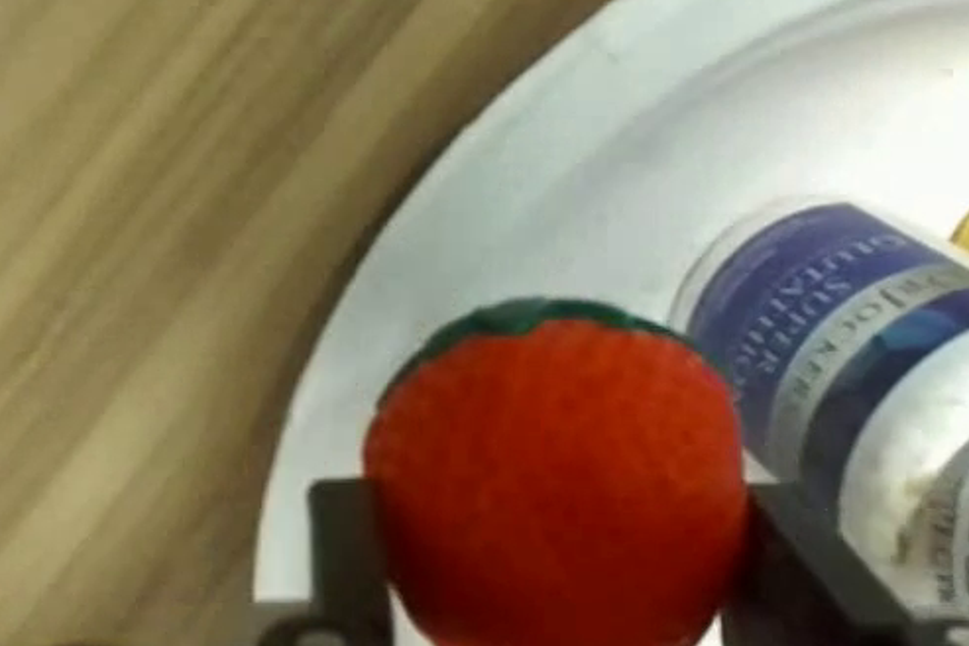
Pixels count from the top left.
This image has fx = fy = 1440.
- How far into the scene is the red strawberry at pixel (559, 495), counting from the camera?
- Approximately 14.9 centimeters.
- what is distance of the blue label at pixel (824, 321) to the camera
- About 20.1 centimeters from the camera.
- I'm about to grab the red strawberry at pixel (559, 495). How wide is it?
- Best guess: 4.3 centimeters.
